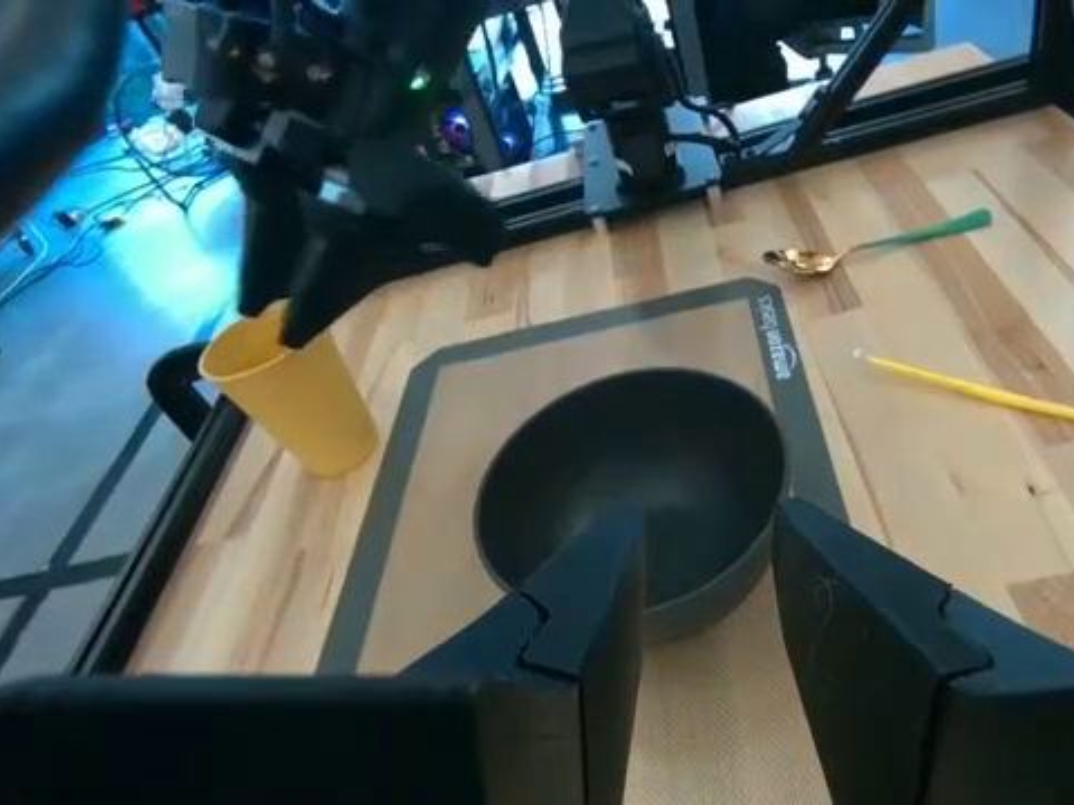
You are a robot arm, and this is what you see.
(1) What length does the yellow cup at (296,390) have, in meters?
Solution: 0.12 meters
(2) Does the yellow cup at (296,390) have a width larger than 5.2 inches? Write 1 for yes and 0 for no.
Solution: 0
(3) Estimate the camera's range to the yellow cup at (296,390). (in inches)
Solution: 18 inches
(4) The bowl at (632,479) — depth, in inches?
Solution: 16 inches
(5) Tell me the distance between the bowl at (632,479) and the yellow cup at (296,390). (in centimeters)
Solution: 23 centimeters
